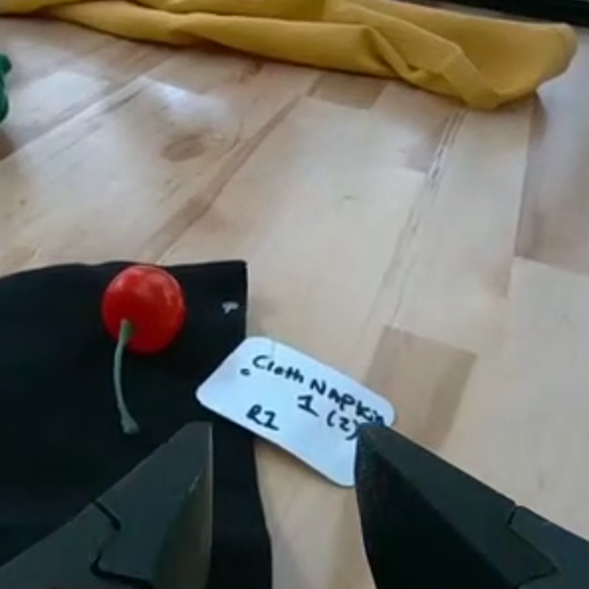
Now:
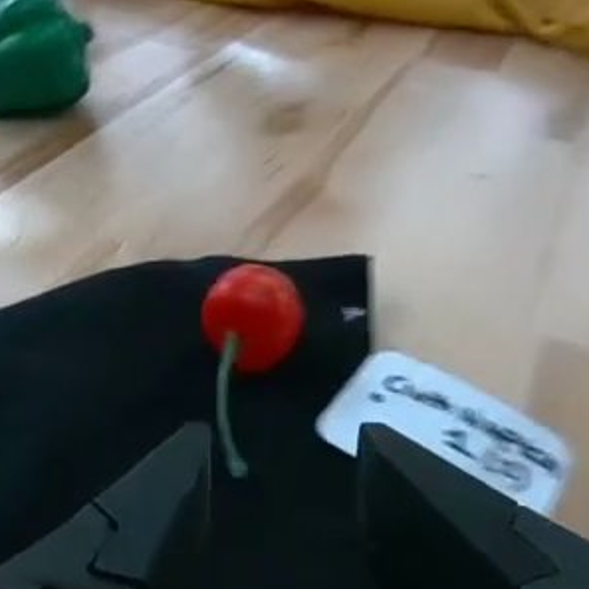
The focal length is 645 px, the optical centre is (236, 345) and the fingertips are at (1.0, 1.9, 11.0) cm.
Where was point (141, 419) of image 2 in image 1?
[49, 390]
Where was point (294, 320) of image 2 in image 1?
[178, 311]
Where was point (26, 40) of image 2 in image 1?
out of view
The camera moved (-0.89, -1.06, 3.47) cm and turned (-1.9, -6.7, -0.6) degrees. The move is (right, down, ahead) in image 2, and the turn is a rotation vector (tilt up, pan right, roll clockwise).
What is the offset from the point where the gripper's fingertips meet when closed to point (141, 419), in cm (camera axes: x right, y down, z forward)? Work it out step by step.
Same point in image 1: (49, 390)
Lens distortion: small
With the camera's turn undone = (49, 390) rotated by (1.9, 6.7, 0.6) degrees = (128, 366)
Shift in y = 366 - 419 = -53 px
Pixels from centre = 366 - 345 = 21 px
Depth = (focal length * move down - pixels from centre * move ahead) / shift = (645 * (-1.06) - 21 * 3.47) / (-53) = (-683.7 - 72.87) / (-53) = -756.57 / (-53) = 14.3 cm
Right of the camera = (x - centre x) * depth / focal length = (141 - 236) * 14.3 / 645 = -2.1 cm
Down from the camera = (y - centre y) * depth / focal length = (419 - 345) * 14.3 / 645 = 1.6 cm
Offset = (right, down, depth) - fingertips = (-2.1, 1.6, 14.3) - (1.0, 1.9, 11.0) = (-3.1, -0.3, 3.3) cm
Between the fingers? no
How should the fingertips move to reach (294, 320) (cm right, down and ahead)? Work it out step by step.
Same point in image 1: (178, 311)
Lens distortion: small
With the camera's turn undone = (178, 311) rotated by (1.9, 6.7, 0.6) degrees = (254, 289)
Shift in x = 254 - 294 = -40 px
Pixels from centre = 254 - 236 = 18 px
Depth = (focal length * move right - pixels from centre * move ahead) / shift = (645 * (-0.89) - 18 * 3.47) / (-40) = (-574.05 - 62.46) / (-40) = -636.51 / (-40) = 15.9 cm
Right of the camera = (x - centre x) * depth / focal length = (294 - 236) * 15.9 / 645 = 1.4 cm
Down from the camera = (y - centre y) * depth / focal length = (320 - 345) * 15.9 / 645 = -0.6 cm
Offset = (right, down, depth) - fingertips = (1.4, -0.6, 15.9) - (1.0, 1.9, 11.0) = (0.4, -2.5, 4.9) cm
Between the fingers? no
